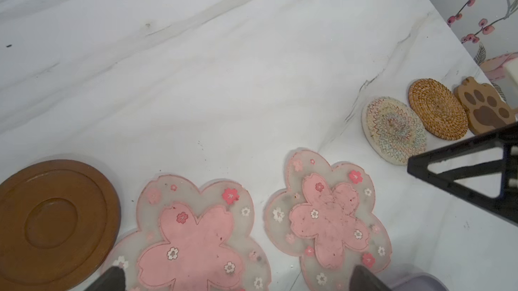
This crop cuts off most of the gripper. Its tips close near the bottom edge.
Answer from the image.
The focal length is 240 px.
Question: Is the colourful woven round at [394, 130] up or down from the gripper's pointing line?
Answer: down

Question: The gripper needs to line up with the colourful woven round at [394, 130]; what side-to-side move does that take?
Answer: right: 23 cm

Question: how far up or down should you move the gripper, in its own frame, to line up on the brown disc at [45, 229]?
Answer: down: 7 cm

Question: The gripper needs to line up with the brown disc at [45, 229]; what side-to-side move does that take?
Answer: left: 17 cm

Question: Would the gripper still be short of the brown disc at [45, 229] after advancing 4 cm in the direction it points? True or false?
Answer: true

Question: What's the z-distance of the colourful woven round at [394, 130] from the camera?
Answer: 35 cm

